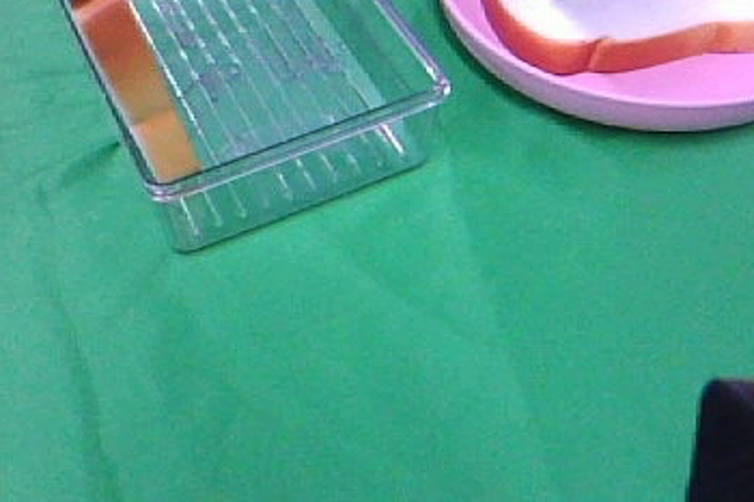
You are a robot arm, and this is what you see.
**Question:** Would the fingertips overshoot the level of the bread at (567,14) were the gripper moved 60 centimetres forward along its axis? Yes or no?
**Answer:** yes

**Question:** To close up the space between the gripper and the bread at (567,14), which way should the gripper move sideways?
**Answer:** right

